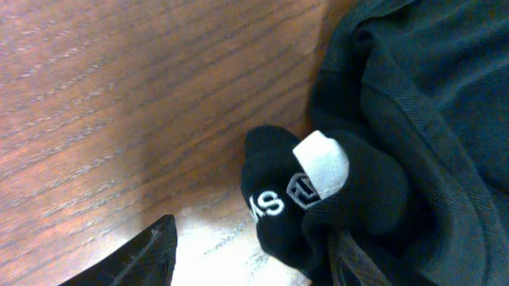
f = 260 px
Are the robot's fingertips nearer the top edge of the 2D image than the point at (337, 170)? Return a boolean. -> False
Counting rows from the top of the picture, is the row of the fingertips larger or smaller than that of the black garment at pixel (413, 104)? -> Larger
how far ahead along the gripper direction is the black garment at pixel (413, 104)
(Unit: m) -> 0.017 meters
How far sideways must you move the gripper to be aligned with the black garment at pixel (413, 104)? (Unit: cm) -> Right 5.7 centimeters
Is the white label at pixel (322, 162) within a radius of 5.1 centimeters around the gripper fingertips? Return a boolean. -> True
